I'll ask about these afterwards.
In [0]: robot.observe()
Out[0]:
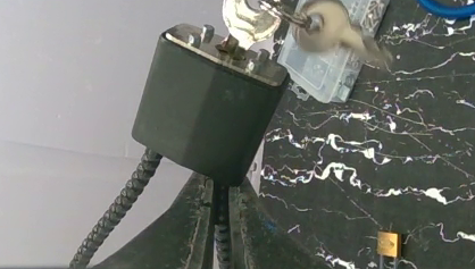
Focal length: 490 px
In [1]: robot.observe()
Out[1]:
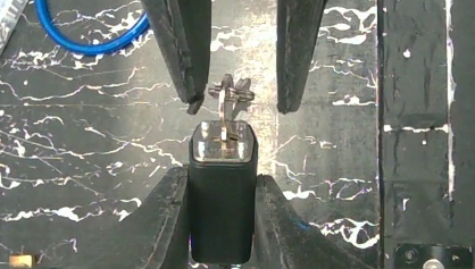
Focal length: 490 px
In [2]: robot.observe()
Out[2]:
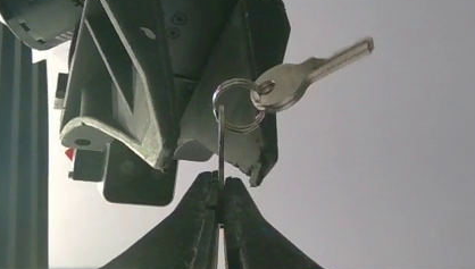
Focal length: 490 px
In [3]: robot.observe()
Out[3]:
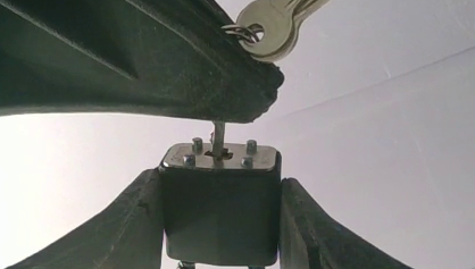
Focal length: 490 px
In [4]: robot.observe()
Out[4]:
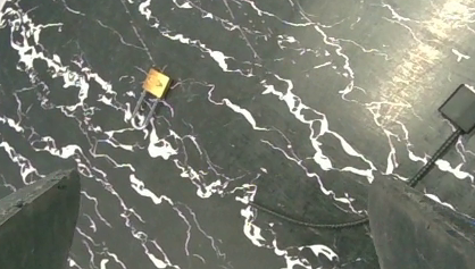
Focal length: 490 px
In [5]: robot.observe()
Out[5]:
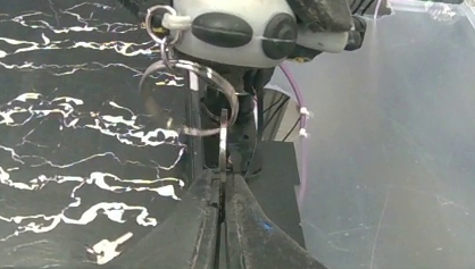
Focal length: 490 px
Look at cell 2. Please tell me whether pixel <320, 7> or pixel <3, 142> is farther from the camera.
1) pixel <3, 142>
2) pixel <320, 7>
1)
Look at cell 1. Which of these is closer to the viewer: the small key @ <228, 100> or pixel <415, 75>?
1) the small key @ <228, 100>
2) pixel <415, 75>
1)
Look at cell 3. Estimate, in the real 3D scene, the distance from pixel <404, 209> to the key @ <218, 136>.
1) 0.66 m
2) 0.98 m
1)
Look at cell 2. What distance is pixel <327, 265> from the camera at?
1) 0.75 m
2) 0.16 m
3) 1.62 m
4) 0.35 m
1)
